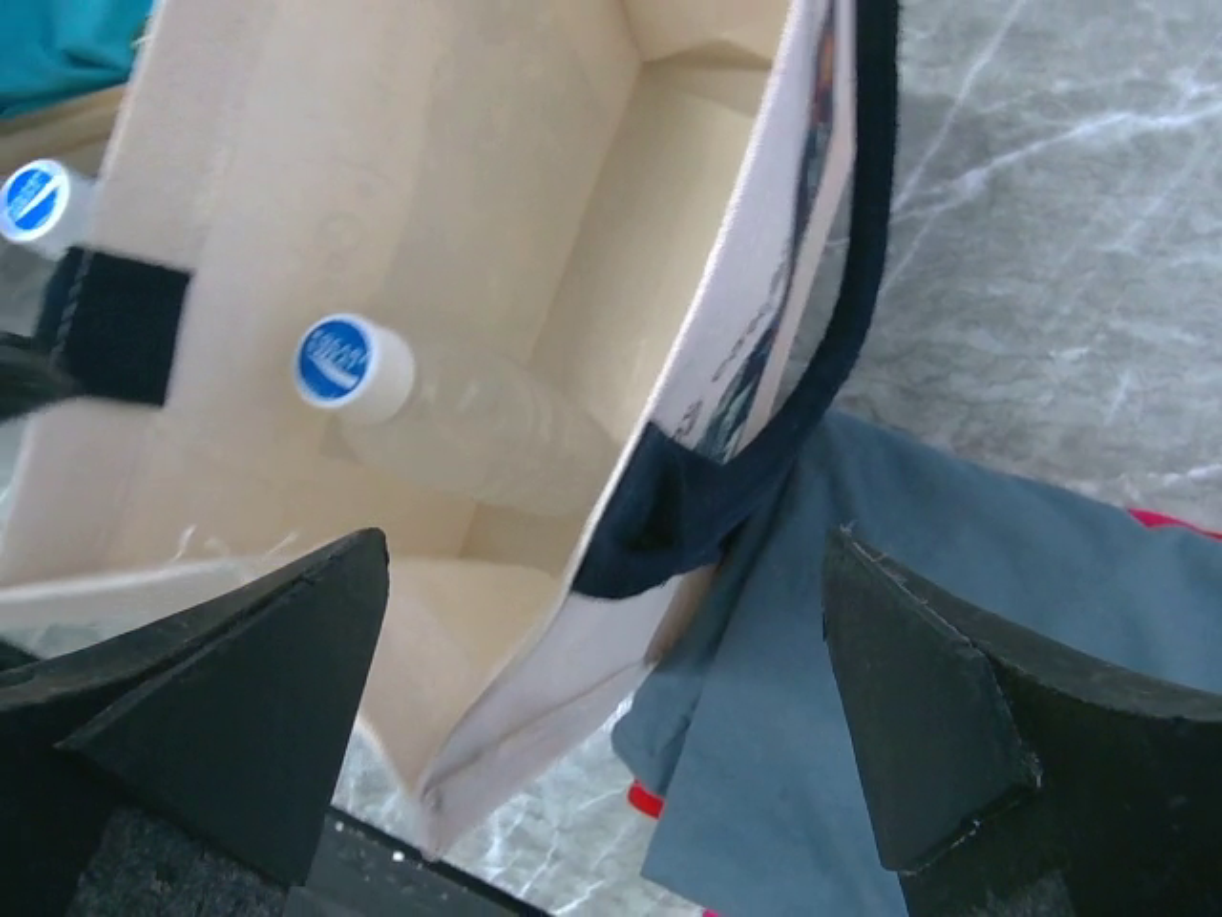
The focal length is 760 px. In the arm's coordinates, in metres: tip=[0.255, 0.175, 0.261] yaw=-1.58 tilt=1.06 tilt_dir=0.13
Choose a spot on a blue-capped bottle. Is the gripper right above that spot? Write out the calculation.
Blue-capped bottle: at (440, 411)
Going straight down, the gripper lands at: (598, 547)
Offset right in the picture ≈ -0.079 m
Offset up in the picture ≈ 0.048 m
Picture right, in the arm's axes = (cos(yaw), sin(yaw)) = (cos(-1.58), sin(-1.58)) = (-0.009, -1.000)
Picture up, in the arm's axes = (-sin(yaw), cos(yaw)) = (1.000, -0.009)
Move = offset right × picture right + offset up × picture up = -0.079 × (-0.009, -1.000) + 0.048 × (1.000, -0.009) = (0.049, 0.079) m
New position = tip + move = (0.255, 0.175) + (0.049, 0.079) = (0.304, 0.254) m
Length of the move = √(0.049² + 0.079²) = 0.093 m
Lined up (within 0.02 m)? 0.093 ≥ 0.02, so no
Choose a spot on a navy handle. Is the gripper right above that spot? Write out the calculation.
Navy handle: at (680, 501)
Going straight down, the gripper lands at: (598, 547)
Offset right in the picture ≈ 0.014 m
Offset up in the picture ≈ 0.010 m
Picture right, in the arm's axes = (cos(yaw), sin(yaw)) = (cos(-1.58), sin(-1.58)) = (-0.009, -1.000)
Picture up, in the arm's axes = (-sin(yaw), cos(yaw)) = (1.000, -0.009)
Move = offset right × picture right + offset up × picture up = 0.014 × (-0.009, -1.000) + 0.010 × (1.000, -0.009) = (0.010, -0.014) m
New position = tip + move = (0.255, 0.175) + (0.010, -0.014) = (0.265, 0.161) m
Length of the move = √(0.010² + (-0.014)²) = 0.017 m
Lined up (within 0.02 m)? 0.017 < 0.02, so yes
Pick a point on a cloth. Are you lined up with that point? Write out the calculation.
Cloth: at (736, 734)
Going straight down, the gripper lands at: (598, 547)
Offset right in the picture ≈ 0.002 m
Offset up in the picture ≈ -0.075 m
Picture right, in the arm's axes = (cos(yaw), sin(yaw)) = (cos(-1.58), sin(-1.58)) = (-0.009, -1.000)
Picture up, in the arm's axes = (-sin(yaw), cos(yaw)) = (1.000, -0.009)
Move = offset right × picture right + offset up × picture up = 0.002 × (-0.009, -1.000) + (-0.075) × (1.000, -0.009) = (-0.075, -0.001) m
New position = tip + move = (0.255, 0.175) + (-0.075, -0.001) = (0.180, 0.174) m
Length of the move = √((-0.075)² + (-0.001)²) = 0.075 m
Lined up (within 0.02 m)? 0.075 ≥ 0.02, so no
